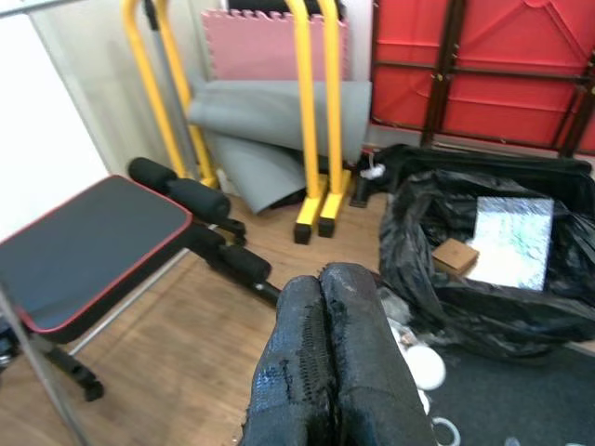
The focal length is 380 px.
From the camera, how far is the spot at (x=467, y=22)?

0.997 m.

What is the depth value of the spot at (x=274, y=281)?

1.078 m.

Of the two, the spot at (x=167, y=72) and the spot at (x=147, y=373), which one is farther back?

The spot at (x=167, y=72).

